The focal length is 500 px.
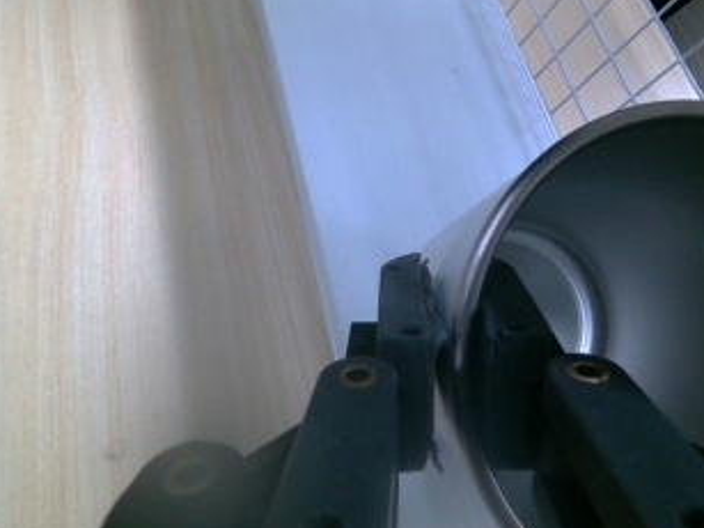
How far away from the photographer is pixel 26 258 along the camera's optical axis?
0.162 meters

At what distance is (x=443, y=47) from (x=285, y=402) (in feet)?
0.646

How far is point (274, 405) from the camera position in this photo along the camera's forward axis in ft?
0.548

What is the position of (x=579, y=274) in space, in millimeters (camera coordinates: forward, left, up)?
(172, -81, -4)

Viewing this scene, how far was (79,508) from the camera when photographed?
5.48 inches

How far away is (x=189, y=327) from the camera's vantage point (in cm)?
16.9

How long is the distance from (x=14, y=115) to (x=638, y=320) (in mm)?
225

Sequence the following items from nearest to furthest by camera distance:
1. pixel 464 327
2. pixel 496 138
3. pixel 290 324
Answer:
pixel 464 327 < pixel 290 324 < pixel 496 138

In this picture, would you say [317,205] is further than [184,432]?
Yes

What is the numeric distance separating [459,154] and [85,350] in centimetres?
16.6

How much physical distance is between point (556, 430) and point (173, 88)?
196 millimetres

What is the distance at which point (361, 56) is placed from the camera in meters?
0.232

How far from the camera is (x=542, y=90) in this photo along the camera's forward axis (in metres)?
0.278

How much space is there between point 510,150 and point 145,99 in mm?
163

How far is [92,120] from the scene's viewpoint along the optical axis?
7.41 inches

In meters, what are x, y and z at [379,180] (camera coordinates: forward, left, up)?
(0.204, -0.012, 0.034)

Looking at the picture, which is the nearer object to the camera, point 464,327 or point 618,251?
point 464,327

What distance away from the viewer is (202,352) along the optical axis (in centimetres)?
16.7

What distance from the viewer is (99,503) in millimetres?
141

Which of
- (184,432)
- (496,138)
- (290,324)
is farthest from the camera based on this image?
(496,138)

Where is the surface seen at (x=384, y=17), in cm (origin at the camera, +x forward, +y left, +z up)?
(25.0, -1.7, 12.4)

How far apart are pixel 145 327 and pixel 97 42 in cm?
11.8

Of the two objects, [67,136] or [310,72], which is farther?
[310,72]
